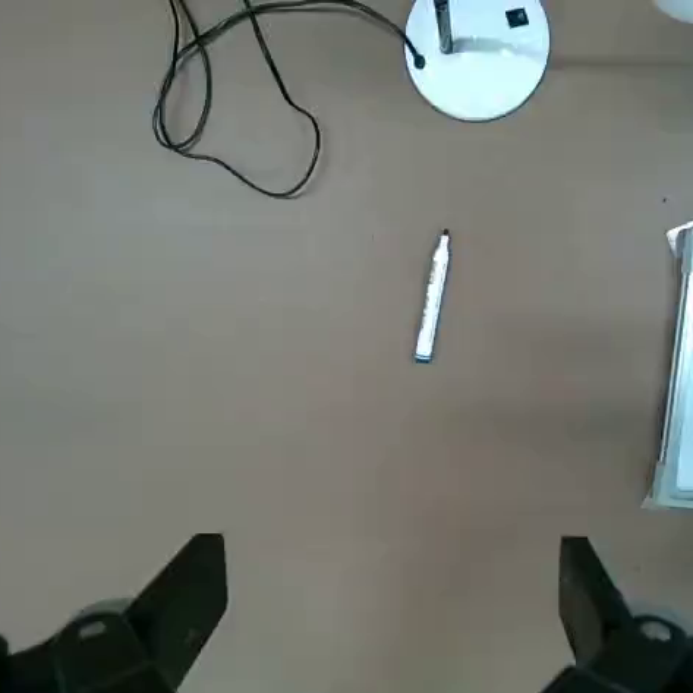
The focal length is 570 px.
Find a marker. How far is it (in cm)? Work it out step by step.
Pixel: (441, 255)
Edge pixels: (422, 363), (445, 230)
Size in pixels = sqrt((445 - 422)^2 + (363 - 230)^2) = 135 px
True size: about 13.6 cm
Distance from the camera = focal length * true size / size in pixels = 570 * 13.6 / 135 = 57.4 cm
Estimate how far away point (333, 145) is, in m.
0.56
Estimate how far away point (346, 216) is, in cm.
57.2
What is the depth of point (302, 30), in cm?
54.4
